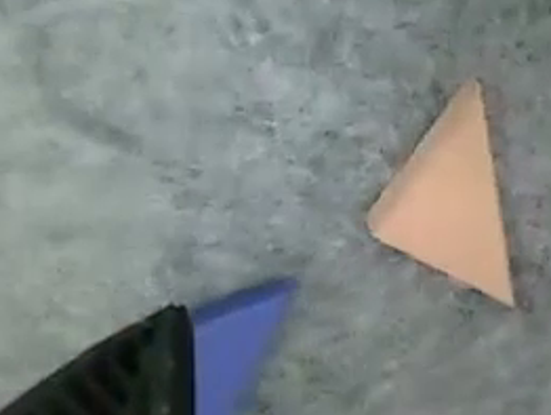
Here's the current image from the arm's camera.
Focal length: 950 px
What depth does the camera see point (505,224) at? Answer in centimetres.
That's 19.7 cm.
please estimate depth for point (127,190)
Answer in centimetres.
The depth is 18.8 cm.
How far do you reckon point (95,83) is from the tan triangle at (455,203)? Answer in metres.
~0.074 m
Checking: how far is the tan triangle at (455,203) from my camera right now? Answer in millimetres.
Depth: 186 mm.
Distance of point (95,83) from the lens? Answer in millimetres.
The camera is 180 mm from point (95,83).
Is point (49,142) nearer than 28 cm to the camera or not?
Yes.
